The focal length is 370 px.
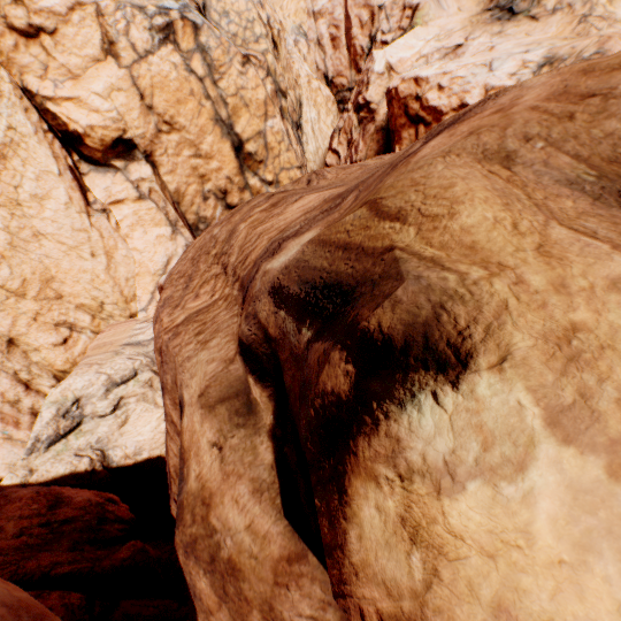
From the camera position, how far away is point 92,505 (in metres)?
12.2

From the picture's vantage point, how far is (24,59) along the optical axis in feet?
69.0

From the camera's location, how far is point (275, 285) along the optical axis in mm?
4629

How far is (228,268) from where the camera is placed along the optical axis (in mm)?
7214

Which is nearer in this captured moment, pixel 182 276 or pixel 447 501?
pixel 447 501

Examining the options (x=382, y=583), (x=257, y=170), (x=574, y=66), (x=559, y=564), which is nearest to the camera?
(x=559, y=564)

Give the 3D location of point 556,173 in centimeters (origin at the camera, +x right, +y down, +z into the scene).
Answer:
(230, -128, 334)

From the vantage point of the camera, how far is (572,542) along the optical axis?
52.7 inches

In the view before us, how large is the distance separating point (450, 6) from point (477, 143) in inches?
1467

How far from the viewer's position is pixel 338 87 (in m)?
39.9

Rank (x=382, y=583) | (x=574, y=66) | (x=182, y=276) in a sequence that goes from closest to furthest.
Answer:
(x=382, y=583) < (x=574, y=66) < (x=182, y=276)

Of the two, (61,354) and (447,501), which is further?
(61,354)

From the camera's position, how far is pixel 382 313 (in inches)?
81.6

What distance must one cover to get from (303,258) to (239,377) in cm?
221

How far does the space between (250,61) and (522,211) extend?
99.8 ft

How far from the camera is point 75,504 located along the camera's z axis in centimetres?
1205

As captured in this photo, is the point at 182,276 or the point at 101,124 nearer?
the point at 182,276

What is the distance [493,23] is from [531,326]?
35.8 metres

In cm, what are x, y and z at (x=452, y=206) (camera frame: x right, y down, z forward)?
(108, -79, 274)

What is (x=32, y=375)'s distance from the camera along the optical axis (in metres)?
17.5

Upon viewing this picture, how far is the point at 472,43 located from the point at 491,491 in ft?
114

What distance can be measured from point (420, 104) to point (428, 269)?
2614cm

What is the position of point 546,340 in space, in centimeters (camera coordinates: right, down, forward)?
(119, 15, 180)
